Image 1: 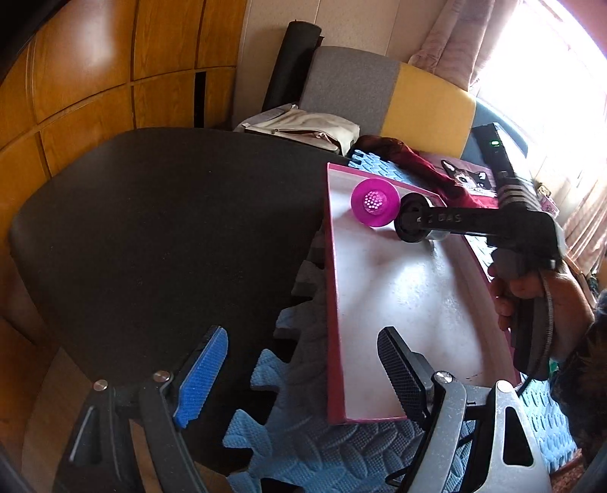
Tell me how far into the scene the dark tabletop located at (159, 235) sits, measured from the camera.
about 223 millimetres
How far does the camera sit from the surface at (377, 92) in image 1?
about 740 millimetres
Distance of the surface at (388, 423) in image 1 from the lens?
about 127 millimetres
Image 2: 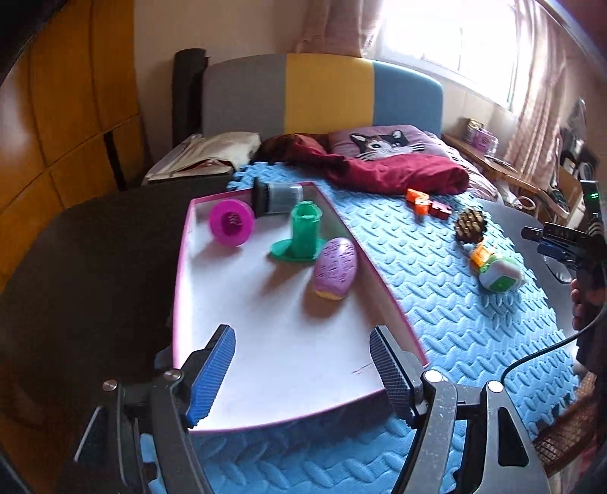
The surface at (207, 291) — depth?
about 229 millimetres
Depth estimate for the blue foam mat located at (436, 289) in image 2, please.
about 246 millimetres
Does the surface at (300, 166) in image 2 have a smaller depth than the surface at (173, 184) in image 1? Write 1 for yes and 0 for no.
0
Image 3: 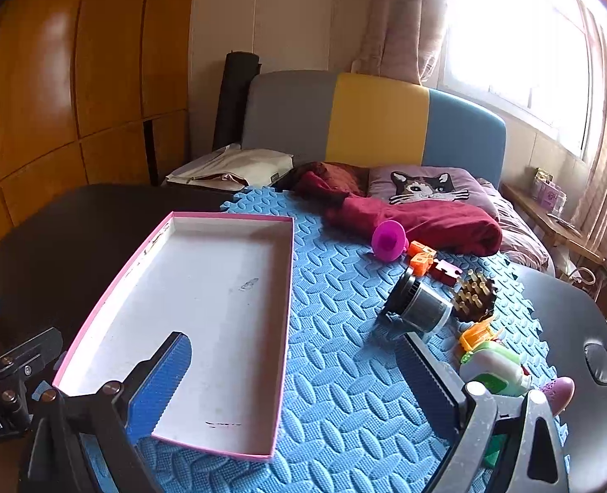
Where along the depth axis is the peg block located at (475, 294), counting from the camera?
about 245 millimetres
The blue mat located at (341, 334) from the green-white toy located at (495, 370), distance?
about 155 millimetres
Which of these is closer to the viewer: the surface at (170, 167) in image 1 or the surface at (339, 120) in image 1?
the surface at (170, 167) in image 1
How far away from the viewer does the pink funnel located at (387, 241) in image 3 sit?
about 342 millimetres
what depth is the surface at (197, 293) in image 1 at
about 185 millimetres
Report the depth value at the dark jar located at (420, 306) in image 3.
about 226 millimetres
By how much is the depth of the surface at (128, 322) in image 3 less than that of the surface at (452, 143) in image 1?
540 millimetres
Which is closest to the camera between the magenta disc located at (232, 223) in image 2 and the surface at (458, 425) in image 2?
the surface at (458, 425) in image 2
